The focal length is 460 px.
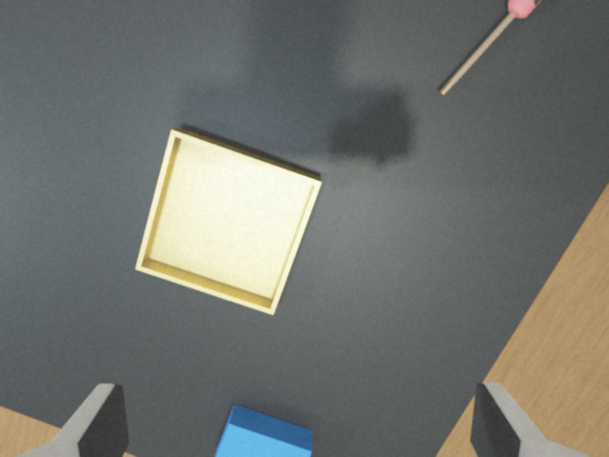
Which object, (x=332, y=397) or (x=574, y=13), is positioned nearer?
(x=574, y=13)

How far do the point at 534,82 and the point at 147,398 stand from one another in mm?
406

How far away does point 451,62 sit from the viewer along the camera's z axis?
328 millimetres

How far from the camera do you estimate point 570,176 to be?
0.347 m

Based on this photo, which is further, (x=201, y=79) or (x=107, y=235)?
(x=107, y=235)

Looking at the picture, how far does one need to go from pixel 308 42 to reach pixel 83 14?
0.160 m

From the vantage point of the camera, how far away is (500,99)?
0.333 metres

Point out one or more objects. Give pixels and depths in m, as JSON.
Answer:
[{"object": "screwdriver", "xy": [516, 11], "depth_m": 0.306}, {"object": "block", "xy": [263, 436], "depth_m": 0.392}, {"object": "tray", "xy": [225, 220], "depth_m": 0.363}]

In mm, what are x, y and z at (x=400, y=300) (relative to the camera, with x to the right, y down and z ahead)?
(78, 59, 380)

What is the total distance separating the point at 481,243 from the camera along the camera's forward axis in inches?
14.33

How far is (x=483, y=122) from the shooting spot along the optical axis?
0.338 m

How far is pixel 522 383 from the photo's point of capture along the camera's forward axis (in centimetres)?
124.6

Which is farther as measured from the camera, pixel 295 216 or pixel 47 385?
pixel 47 385

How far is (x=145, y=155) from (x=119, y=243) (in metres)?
0.076

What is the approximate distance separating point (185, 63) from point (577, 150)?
0.293 m

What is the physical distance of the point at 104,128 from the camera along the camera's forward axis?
350 millimetres

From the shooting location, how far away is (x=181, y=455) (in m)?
0.432

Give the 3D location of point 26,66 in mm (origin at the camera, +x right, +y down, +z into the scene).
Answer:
(-203, -118, 339)
